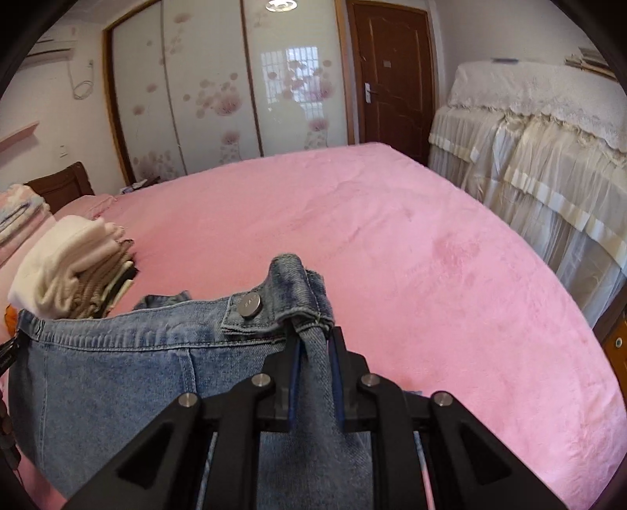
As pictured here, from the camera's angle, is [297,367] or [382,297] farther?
[382,297]

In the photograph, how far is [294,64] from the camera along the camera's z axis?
4.197 feet

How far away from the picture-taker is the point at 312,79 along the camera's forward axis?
4.486 feet

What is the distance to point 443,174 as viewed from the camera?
132.6cm

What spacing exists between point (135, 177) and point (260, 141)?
4.246ft

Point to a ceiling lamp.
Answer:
(280,4)

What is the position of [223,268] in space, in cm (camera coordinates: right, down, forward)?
(-16.1, -0.4, 40.2)

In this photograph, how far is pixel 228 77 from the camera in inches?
50.83

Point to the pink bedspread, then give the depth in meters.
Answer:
[392, 243], 0.398 meters

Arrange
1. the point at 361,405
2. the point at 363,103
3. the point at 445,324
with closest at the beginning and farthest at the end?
1. the point at 361,405
2. the point at 445,324
3. the point at 363,103

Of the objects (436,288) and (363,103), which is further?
(363,103)

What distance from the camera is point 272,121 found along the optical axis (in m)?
1.563

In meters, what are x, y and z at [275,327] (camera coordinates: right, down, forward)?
(-0.019, 0.027, 0.114)

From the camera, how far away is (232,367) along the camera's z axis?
0.115 metres

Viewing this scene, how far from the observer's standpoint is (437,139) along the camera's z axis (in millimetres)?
1283

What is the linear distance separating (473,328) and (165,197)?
3.723 ft

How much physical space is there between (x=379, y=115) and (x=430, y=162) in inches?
39.61

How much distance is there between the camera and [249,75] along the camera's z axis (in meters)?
1.307

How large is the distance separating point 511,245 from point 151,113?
2402 millimetres
